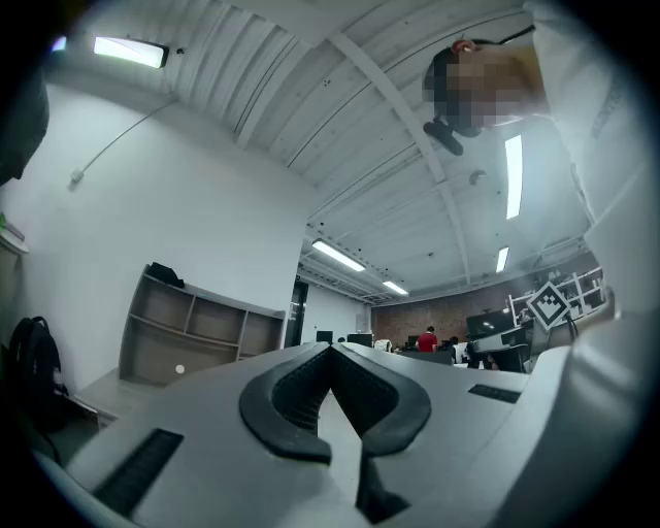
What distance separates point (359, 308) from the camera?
Looks like 557.4 centimetres.
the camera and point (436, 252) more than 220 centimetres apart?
yes
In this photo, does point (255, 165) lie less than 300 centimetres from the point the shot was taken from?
yes
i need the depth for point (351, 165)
Estimated at 156.9 centimetres.
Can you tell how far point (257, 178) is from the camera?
Estimated at 126.9 centimetres.
